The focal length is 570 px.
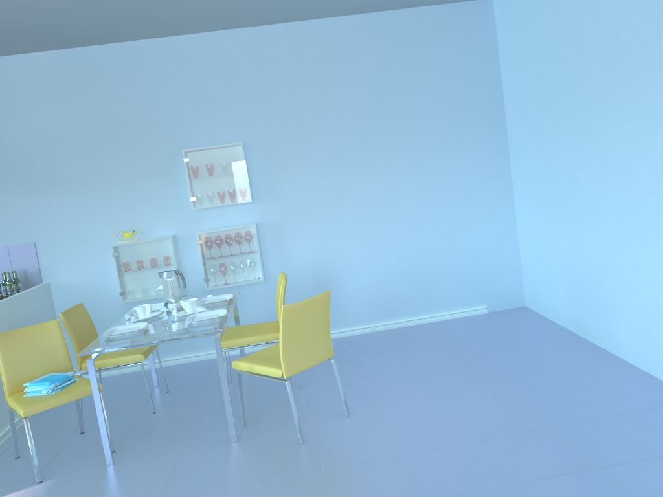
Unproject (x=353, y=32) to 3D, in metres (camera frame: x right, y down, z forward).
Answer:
(0.17, -1.68, 4.45)

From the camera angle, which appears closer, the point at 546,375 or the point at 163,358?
the point at 546,375

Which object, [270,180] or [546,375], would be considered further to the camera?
[270,180]

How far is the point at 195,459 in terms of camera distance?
111 inches

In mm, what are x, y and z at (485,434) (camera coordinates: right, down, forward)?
(715, 861, 2657)

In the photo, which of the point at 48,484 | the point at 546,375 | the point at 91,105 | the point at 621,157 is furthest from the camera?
the point at 91,105

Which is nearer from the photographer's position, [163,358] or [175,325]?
[175,325]

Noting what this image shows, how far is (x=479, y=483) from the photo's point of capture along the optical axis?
7.41 feet

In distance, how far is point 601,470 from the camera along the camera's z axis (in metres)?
2.23

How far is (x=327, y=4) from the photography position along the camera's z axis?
13.4ft

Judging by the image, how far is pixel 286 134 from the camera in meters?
4.47

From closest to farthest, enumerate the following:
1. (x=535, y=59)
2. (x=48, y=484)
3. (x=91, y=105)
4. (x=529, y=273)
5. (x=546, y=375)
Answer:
(x=48, y=484)
(x=546, y=375)
(x=535, y=59)
(x=91, y=105)
(x=529, y=273)

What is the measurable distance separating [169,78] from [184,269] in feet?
4.80

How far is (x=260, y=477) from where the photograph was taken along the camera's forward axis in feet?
8.39

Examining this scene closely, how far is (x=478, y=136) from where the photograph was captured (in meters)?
4.63

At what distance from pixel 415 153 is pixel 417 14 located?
1.07 m

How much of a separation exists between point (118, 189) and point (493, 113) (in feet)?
9.86

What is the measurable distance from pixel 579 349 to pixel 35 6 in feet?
12.7

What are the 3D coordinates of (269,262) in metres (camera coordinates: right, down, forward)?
(-0.50, 0.11, 4.56)

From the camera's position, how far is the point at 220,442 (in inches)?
118

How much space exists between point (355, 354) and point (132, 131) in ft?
7.79

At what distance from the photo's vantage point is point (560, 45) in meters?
3.54

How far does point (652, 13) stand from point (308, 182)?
2574mm
